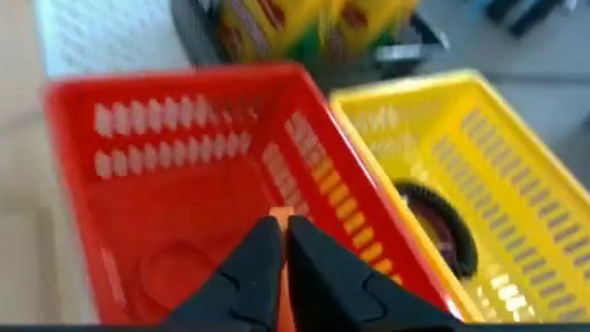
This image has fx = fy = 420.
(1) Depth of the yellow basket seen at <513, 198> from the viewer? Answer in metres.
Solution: 0.247 m
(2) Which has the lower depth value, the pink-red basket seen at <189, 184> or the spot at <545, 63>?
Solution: The pink-red basket seen at <189, 184>
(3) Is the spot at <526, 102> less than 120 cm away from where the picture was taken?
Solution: Nope
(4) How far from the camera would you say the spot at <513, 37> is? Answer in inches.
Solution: 111.4 in
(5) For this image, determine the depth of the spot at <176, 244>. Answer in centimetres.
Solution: 18.2 cm
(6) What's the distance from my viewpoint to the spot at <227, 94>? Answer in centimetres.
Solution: 18.5 cm
